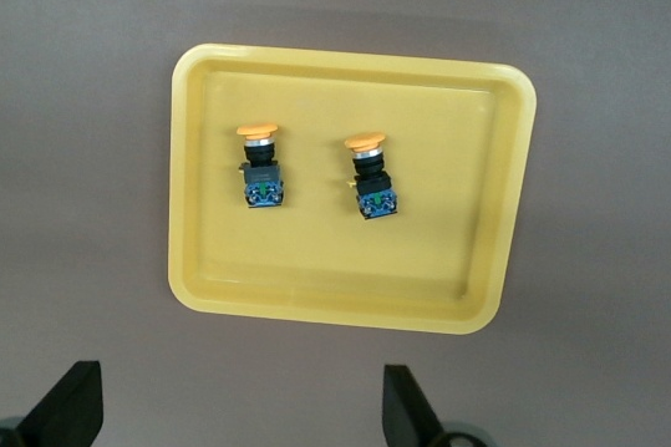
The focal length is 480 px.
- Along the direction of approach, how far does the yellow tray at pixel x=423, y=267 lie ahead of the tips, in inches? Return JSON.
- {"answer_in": 13.1}
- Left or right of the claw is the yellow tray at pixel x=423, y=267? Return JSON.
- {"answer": "right"}
